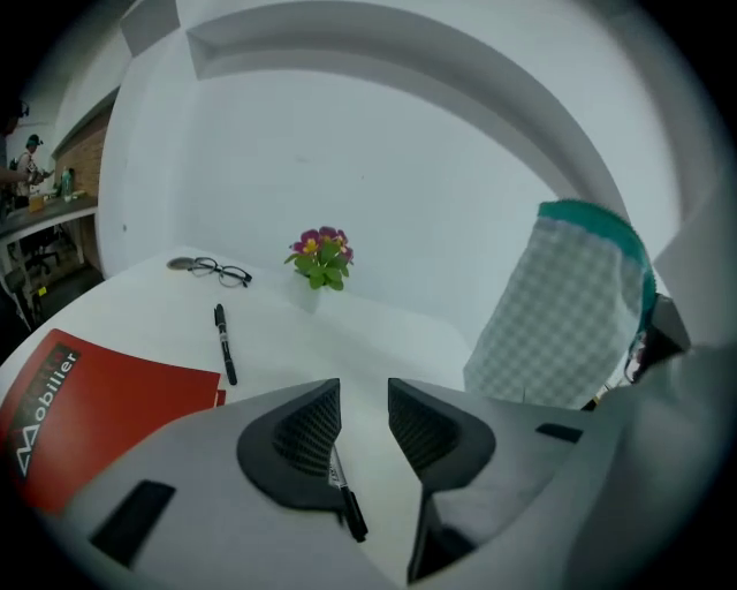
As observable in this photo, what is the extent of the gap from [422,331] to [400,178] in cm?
40.5

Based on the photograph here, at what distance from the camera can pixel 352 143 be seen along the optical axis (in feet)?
1.23

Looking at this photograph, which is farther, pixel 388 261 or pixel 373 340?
pixel 388 261

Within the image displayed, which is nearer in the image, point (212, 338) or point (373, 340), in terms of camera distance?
point (212, 338)

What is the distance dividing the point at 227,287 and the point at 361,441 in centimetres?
33.5

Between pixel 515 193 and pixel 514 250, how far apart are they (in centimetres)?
19.0

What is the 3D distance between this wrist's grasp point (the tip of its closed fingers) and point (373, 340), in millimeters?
206

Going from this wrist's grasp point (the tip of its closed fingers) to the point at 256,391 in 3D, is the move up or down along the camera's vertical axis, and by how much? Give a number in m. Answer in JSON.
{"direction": "down", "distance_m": 0.052}

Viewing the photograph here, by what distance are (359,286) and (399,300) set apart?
0.446 ft

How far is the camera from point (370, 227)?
46.8cm

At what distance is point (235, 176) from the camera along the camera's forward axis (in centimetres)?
39.6

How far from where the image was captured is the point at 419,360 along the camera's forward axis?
310 millimetres

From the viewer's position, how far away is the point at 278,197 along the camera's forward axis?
16.94 inches

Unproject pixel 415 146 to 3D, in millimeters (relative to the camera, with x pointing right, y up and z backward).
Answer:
(126, 395, -375)

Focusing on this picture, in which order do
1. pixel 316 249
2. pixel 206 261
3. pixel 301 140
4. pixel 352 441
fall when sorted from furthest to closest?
pixel 301 140 → pixel 206 261 → pixel 316 249 → pixel 352 441

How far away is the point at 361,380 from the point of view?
22.5 centimetres

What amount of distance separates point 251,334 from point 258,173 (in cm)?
47.4

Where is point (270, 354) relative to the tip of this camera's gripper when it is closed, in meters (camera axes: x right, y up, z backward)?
(-0.137, -0.025, -0.095)

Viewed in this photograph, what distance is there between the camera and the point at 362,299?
447 mm

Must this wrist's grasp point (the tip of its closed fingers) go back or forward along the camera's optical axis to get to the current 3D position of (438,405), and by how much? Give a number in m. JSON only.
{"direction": "back", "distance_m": 0.044}

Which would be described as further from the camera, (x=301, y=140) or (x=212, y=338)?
(x=301, y=140)

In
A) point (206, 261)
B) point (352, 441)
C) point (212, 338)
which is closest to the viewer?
point (352, 441)

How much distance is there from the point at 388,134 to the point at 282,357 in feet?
1.83

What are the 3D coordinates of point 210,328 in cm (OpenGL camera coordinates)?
(-22.0, -4.8, -19.2)

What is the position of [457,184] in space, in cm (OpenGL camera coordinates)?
(25.3, 31.0, -41.2)

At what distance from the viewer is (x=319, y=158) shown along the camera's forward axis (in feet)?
1.28

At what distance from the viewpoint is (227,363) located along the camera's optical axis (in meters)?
0.16
